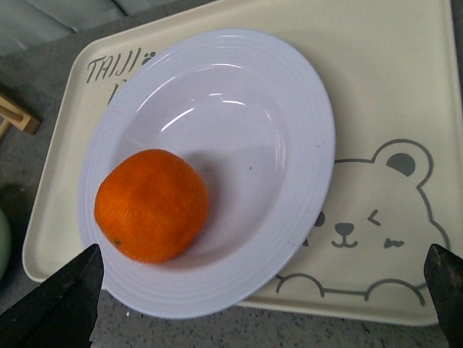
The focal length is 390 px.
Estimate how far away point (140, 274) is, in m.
0.275
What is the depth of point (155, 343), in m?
0.289
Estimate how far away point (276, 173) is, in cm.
28.2
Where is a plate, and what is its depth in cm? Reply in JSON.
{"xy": [232, 100], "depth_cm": 32.9}
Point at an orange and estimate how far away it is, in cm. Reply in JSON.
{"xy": [151, 201], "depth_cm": 24.4}
